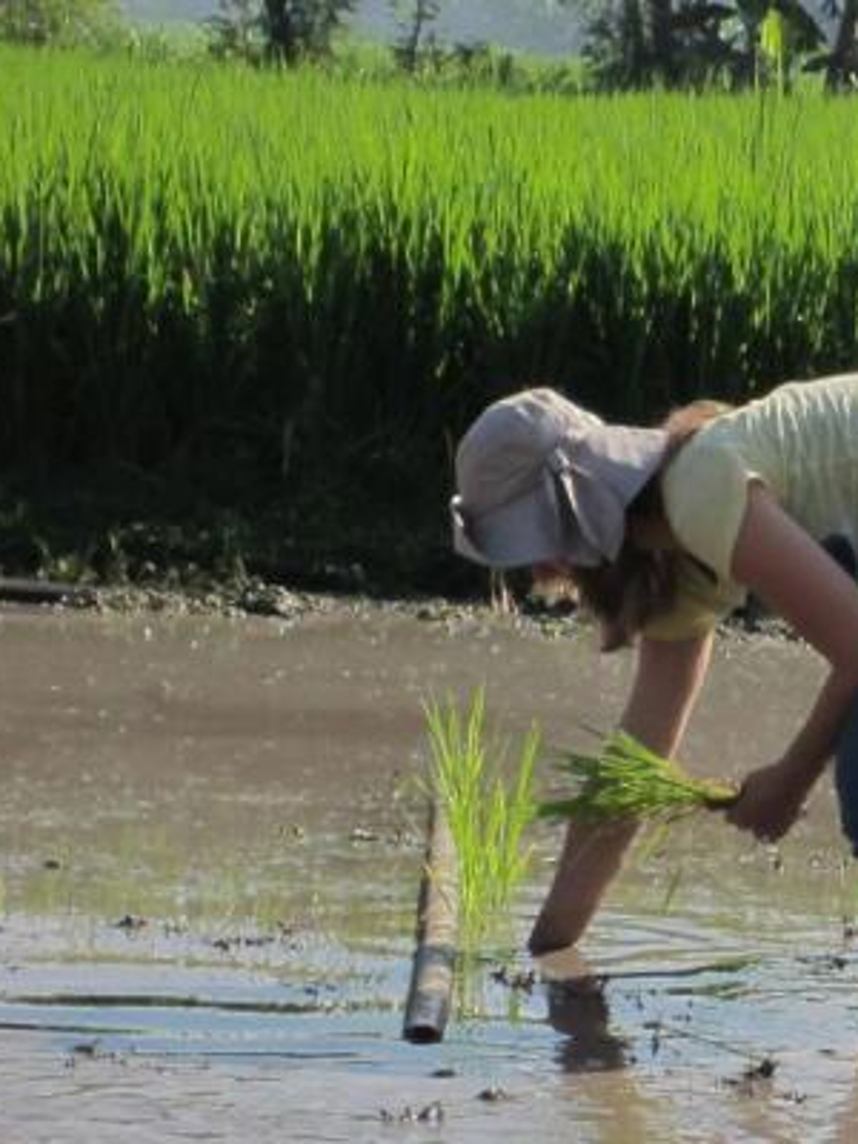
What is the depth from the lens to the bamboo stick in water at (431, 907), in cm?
757.8
